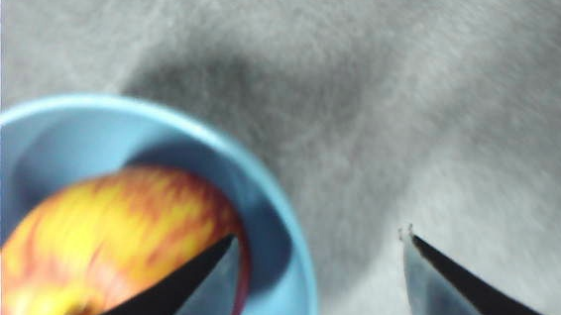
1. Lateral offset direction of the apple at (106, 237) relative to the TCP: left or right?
left
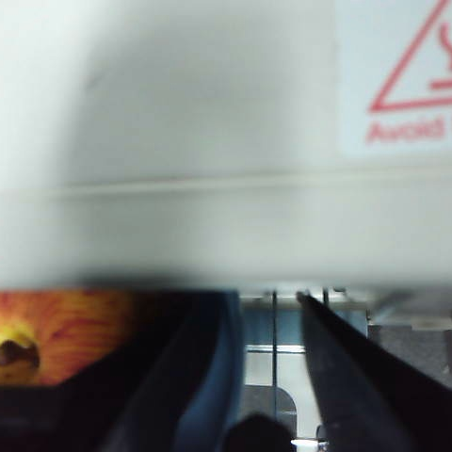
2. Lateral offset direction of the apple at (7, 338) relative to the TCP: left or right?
left
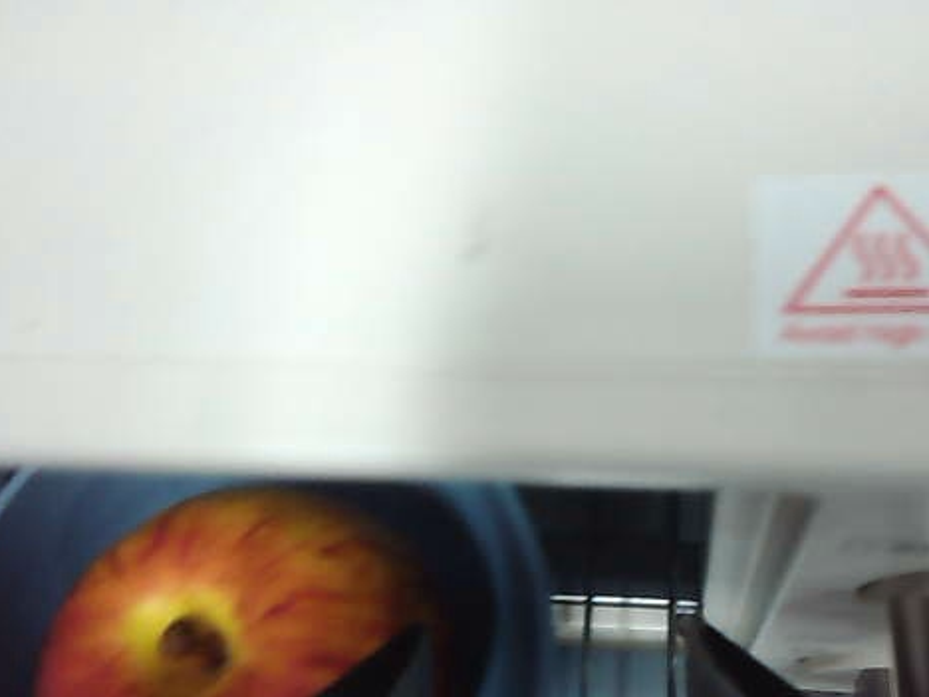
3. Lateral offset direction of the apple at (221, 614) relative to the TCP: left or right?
left
